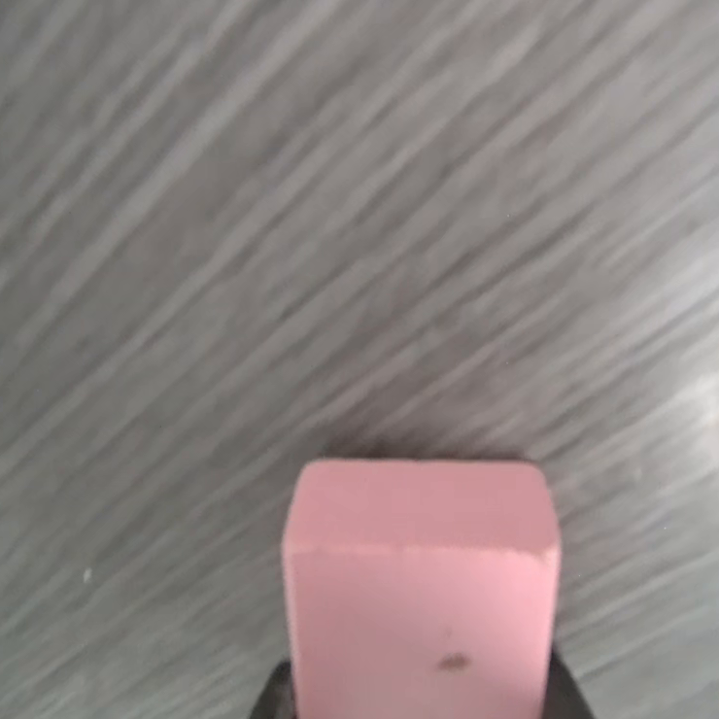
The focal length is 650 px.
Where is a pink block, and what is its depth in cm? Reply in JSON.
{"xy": [421, 549], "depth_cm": 6.8}
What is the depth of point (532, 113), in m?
0.063
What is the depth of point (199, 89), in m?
0.066
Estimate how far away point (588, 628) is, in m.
0.087
